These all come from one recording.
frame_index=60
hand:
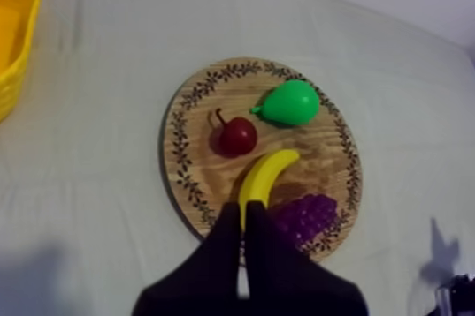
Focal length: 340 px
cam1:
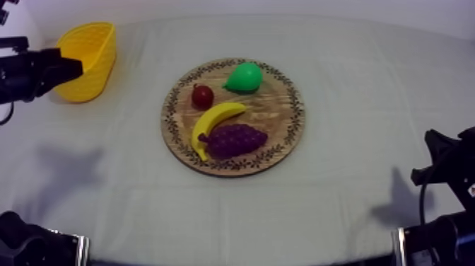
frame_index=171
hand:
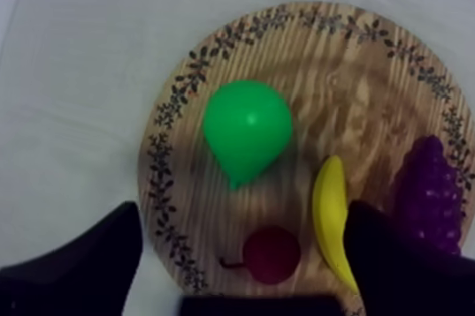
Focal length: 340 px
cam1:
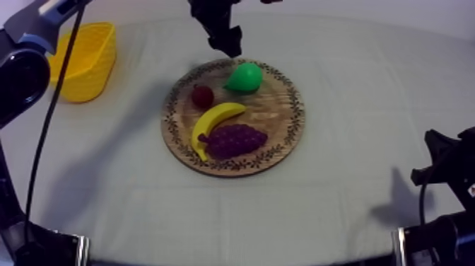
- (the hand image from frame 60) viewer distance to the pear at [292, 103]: 483 millimetres
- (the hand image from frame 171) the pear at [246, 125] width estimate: 67 millimetres
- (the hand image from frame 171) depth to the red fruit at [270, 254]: 269 millimetres
